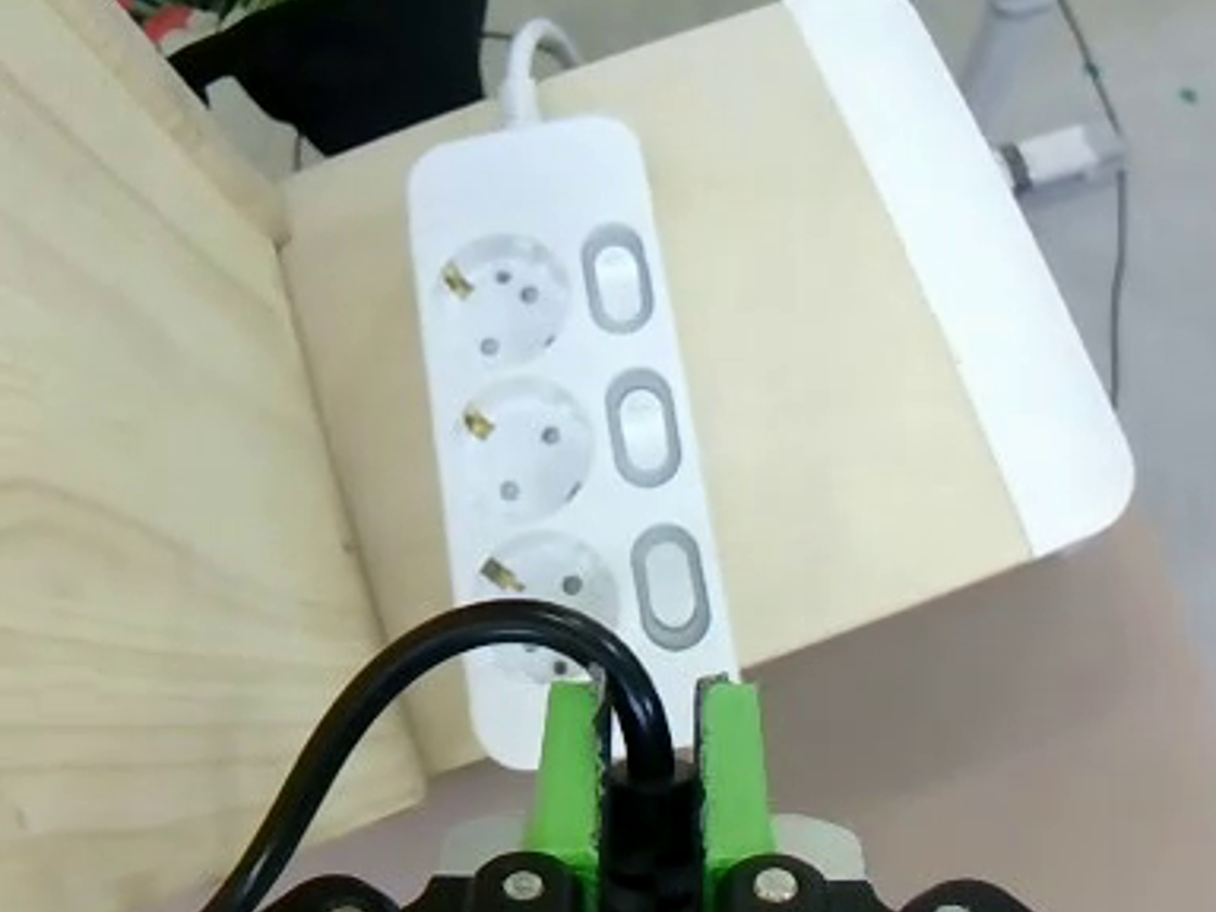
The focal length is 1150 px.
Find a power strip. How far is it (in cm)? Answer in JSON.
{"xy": [549, 368], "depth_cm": 30.8}
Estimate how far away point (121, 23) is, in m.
0.251
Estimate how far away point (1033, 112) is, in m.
1.378
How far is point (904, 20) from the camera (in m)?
0.361
